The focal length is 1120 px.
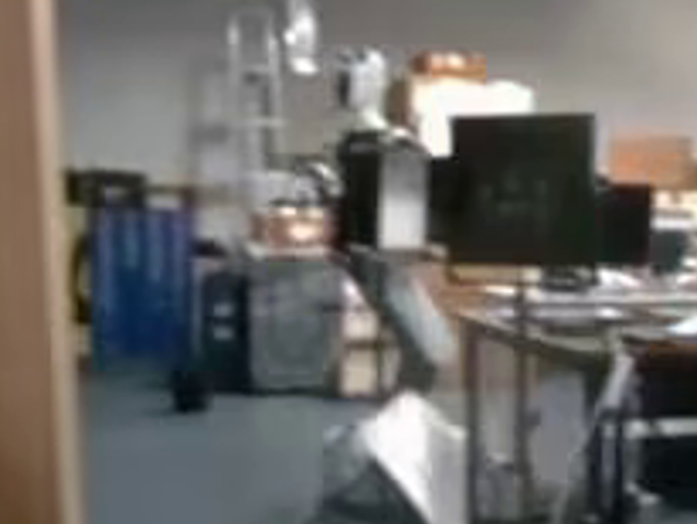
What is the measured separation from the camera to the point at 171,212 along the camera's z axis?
298.92 inches

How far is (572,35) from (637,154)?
2.753ft

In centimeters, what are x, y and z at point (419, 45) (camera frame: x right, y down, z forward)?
(47.5, -134.3, 715.9)

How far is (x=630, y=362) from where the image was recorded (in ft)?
7.462

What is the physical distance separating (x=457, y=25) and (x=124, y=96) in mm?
2170

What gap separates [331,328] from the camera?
6.293 m

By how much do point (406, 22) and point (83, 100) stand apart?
2.112 meters

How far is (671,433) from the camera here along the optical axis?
13.208ft

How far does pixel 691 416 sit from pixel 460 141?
2.184m

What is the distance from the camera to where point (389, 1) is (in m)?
7.203

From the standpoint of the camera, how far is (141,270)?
764.9cm

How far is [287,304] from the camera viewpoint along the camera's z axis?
6.343 meters

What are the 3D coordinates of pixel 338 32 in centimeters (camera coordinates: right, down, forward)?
(-2.9, -142.9, 726.7)

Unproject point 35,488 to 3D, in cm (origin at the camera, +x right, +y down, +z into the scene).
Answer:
(-27.9, 20.8, 106.8)

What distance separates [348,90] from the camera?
13.134ft

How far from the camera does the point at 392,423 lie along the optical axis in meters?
3.408

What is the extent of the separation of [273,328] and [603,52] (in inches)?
104.62
